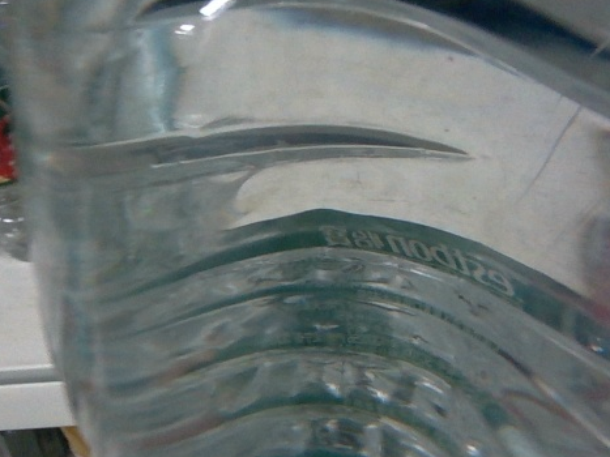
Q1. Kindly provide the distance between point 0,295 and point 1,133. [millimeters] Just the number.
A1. 109

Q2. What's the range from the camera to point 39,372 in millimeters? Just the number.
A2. 284

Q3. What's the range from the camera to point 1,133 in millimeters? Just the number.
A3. 296

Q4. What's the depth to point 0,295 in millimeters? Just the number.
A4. 334

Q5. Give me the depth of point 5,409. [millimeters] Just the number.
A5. 288

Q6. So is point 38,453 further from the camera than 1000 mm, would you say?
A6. No

